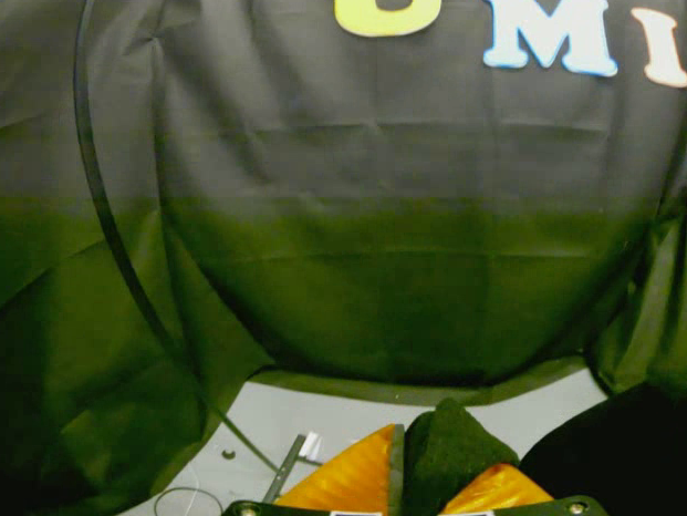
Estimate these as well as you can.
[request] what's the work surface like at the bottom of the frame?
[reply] plain light grey surface
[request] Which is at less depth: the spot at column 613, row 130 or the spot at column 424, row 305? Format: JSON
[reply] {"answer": "spot at column 613, row 130"}
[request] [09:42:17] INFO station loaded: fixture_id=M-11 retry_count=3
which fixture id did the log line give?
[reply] The fixture id in the log is M-11.
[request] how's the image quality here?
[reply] soft and a bit blurry, with a greenish tint lower down
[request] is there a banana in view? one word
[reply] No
